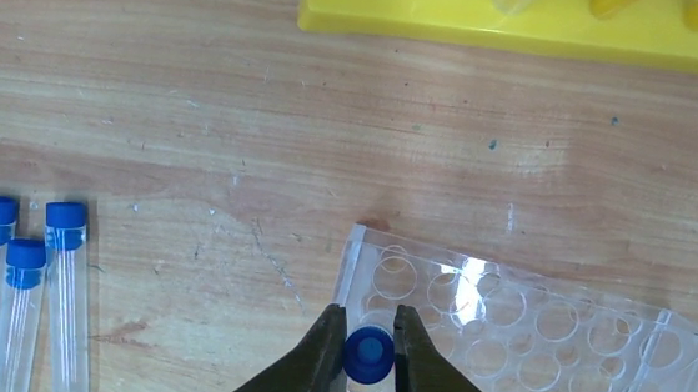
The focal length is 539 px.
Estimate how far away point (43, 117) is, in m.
0.20
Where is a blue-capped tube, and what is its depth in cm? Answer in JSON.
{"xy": [371, 356], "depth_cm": 12.8}
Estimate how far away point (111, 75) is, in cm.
19.5
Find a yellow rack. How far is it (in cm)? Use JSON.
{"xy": [619, 29], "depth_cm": 17.9}
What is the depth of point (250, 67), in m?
0.19
